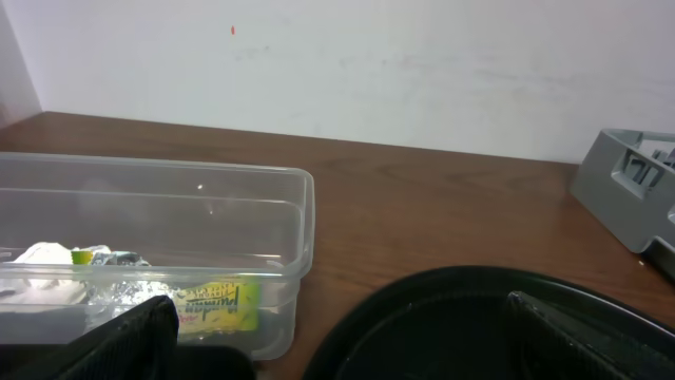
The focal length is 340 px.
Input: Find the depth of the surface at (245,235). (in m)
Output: 0.335 metres
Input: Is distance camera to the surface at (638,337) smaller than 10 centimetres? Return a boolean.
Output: False
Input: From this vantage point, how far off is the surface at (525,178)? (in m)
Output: 0.555 metres
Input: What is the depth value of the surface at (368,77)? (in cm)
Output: 56.1 centimetres
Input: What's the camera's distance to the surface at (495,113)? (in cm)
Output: 58.2 centimetres
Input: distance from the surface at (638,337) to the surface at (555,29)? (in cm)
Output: 43.6 centimetres
